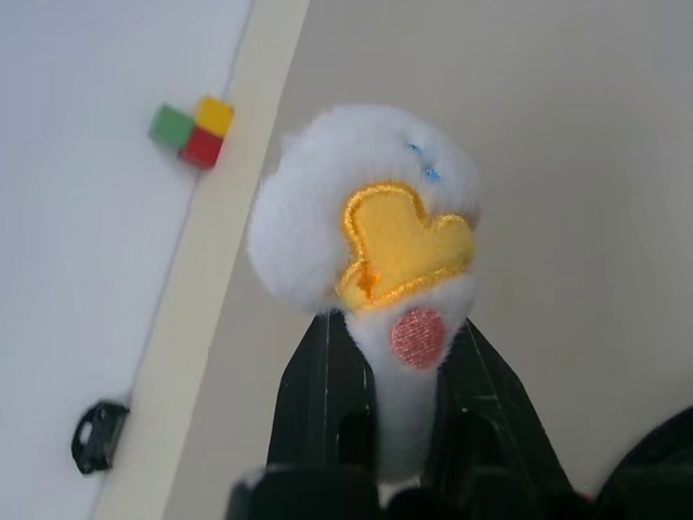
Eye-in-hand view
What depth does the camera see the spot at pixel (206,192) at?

63.5 centimeters

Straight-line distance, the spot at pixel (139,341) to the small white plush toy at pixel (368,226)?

66.7 centimeters

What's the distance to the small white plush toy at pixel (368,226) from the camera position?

6.8 centimeters

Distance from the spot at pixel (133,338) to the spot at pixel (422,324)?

67.1 centimeters

